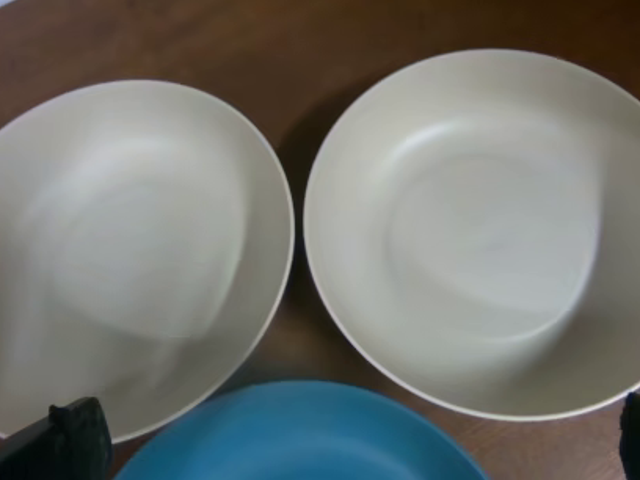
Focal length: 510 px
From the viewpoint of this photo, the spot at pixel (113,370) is 11.7 inches away.
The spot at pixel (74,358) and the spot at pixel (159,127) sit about 5.8 inches from each other.
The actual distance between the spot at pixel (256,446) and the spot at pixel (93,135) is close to 8.4 inches.
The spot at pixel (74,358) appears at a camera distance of 11.8 inches.
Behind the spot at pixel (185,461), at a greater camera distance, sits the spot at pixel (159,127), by 3.3 inches.
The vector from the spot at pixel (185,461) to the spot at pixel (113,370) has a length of 3.2 inches.
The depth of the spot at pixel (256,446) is 10.0 inches.
